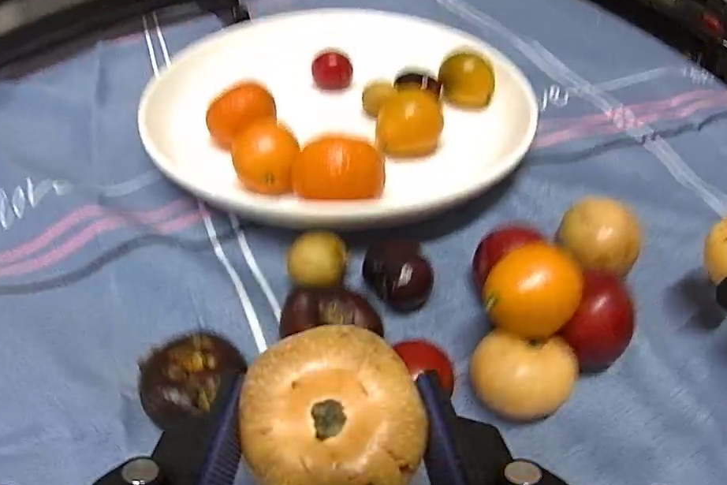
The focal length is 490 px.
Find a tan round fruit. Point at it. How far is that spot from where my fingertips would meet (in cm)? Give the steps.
Where the fingertips would meet: pixel (328, 382), depth ≈ 13.1 cm
Tan round fruit: pixel (331, 412), depth ≈ 9.5 cm
Forward = object depth - fingertip depth = 9.5 - 13.1 = -3.6 cm
Right of the fingertips ≈ 0.1 cm
Down from the fingertips ≈ -0.3 cm
Total distance = √(forward² + right² + down²) = √((-3.6)² + 0.1² + (-0.3)²) = 3.6 cm
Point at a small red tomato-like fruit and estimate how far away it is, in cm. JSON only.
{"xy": [331, 67], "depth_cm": 32.0}
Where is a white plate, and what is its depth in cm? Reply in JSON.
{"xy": [485, 142], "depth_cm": 29.0}
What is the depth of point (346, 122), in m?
0.31
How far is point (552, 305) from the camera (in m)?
0.16
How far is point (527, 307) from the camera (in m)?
0.16
